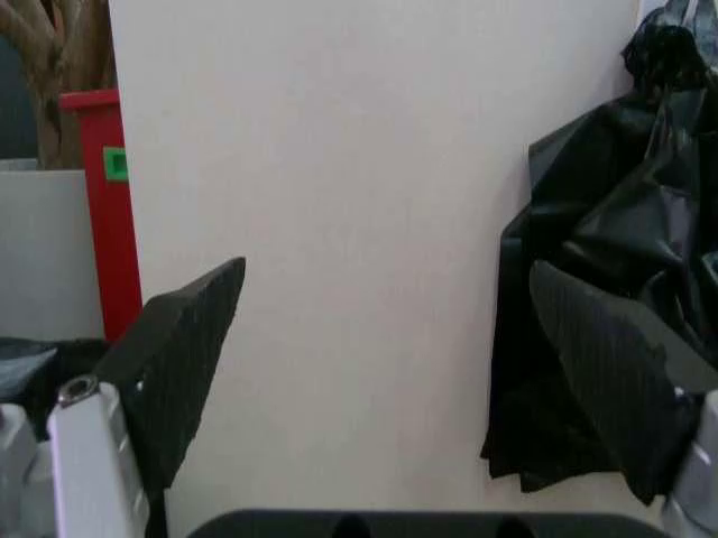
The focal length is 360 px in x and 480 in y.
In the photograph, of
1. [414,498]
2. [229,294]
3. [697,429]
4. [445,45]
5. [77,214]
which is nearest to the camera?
[697,429]

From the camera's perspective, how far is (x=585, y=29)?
37.7 centimetres

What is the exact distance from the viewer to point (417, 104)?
39.9cm

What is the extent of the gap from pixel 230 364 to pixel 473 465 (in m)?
0.335

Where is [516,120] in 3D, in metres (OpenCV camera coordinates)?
(0.174, -0.126, 0.397)

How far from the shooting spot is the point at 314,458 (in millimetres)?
488

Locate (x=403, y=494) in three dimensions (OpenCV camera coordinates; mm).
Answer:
(61, 228, 495)

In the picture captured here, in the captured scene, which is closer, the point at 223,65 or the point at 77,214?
the point at 223,65

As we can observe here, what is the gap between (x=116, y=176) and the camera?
56.9 cm

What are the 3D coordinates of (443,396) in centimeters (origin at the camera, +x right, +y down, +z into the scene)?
(10.9, 11.8, 46.3)

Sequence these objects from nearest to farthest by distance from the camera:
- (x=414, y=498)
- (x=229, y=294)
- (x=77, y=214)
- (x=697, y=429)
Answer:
1. (x=697, y=429)
2. (x=229, y=294)
3. (x=414, y=498)
4. (x=77, y=214)

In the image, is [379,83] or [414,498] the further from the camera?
[414,498]

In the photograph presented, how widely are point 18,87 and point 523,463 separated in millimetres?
1169

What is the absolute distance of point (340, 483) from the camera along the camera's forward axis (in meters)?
0.496

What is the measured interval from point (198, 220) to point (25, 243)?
43.1cm

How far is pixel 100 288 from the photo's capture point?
0.599 meters

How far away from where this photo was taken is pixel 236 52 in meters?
0.396

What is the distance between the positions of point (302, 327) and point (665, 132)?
41.3 centimetres

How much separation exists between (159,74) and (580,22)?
0.458 meters

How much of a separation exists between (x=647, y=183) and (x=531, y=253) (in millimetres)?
119

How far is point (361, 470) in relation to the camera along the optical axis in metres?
0.491

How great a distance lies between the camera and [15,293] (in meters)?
0.633

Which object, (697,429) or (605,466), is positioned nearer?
(697,429)
